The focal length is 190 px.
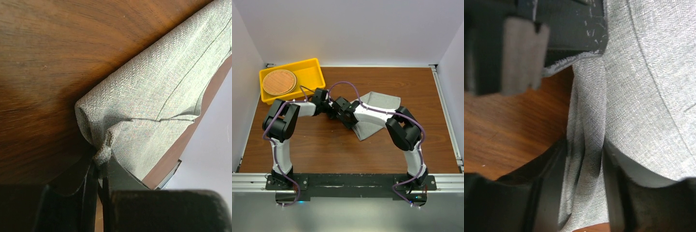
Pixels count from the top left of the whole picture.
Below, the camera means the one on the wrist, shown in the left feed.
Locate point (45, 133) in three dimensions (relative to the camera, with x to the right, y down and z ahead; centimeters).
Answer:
(-3.8, 0.9, 10.1)

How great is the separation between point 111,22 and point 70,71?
1.32 inches

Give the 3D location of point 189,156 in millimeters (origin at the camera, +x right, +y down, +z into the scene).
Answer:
(295, 165, 763)

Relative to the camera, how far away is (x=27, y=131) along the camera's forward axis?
0.09 metres

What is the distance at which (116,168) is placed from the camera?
9.4 centimetres

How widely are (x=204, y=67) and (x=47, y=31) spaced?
10.26 inches

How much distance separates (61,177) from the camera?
0.273 ft

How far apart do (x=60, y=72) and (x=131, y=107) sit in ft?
0.28

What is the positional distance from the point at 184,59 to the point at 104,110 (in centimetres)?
12.2

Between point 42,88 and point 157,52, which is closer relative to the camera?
point 42,88

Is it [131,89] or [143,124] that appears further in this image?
[143,124]

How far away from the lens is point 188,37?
0.542 ft

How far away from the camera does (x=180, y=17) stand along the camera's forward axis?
6.10 inches

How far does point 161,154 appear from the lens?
13.17 inches

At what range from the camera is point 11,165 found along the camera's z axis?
93 mm

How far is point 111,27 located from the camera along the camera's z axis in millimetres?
99
